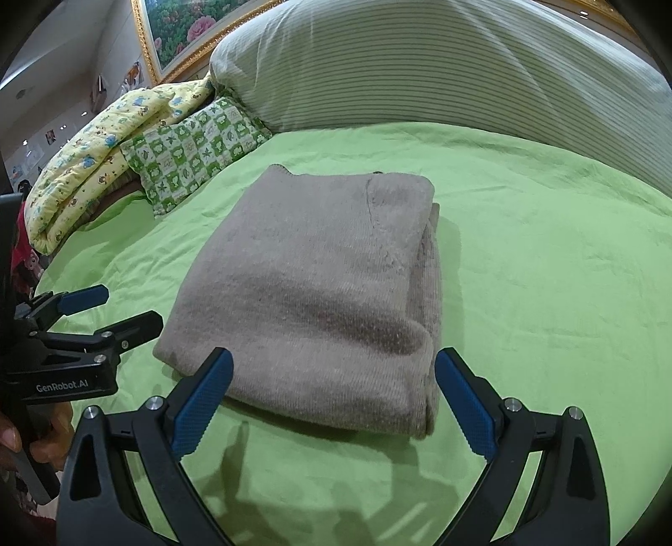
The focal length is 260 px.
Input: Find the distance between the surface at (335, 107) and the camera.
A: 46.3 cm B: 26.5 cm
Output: A
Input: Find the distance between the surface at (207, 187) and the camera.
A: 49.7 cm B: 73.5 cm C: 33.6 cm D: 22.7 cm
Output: A
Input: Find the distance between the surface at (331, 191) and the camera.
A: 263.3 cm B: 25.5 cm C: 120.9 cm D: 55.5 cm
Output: B
